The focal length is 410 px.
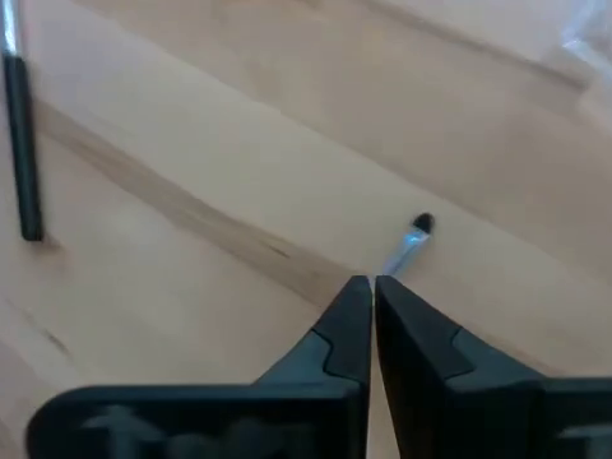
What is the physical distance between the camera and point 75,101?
0.183 metres

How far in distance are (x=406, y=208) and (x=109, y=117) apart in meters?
0.128

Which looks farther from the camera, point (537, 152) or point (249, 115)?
point (249, 115)

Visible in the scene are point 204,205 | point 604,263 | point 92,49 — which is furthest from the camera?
point 92,49

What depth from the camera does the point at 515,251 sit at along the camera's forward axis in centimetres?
12.7

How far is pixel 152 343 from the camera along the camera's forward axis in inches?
6.18

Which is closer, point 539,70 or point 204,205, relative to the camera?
point 539,70

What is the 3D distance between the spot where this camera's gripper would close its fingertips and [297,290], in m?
0.043

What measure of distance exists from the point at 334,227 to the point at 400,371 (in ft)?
0.236

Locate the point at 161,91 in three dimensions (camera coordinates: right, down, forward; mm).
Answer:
(-58, -56, 172)

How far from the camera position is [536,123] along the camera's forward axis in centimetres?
13.1

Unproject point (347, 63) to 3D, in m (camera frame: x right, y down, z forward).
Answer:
(0.016, -0.062, 0.152)

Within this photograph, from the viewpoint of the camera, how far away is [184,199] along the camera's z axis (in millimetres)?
162

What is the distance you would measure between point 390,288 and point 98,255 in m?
0.125

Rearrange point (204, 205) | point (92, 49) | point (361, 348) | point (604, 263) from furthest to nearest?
point (92, 49), point (204, 205), point (604, 263), point (361, 348)

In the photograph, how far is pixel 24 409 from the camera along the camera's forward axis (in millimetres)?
167

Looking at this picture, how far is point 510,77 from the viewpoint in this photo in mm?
136

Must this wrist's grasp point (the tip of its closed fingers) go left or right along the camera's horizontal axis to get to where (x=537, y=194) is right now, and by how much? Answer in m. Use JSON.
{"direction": "right", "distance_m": 0.056}

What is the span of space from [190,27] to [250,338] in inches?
5.01

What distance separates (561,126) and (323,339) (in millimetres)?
113

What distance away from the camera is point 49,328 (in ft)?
0.557

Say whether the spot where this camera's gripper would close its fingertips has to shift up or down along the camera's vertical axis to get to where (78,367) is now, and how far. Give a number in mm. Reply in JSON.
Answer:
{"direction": "down", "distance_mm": 35}

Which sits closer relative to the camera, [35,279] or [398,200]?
[398,200]

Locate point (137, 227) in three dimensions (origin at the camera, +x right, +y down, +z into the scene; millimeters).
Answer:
(-65, -1, 166)

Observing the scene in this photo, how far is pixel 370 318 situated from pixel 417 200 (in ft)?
0.226

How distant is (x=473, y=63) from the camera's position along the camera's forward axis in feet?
0.458

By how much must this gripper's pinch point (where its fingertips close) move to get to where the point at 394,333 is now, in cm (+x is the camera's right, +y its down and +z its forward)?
(-0.1, 0.3, -2.6)
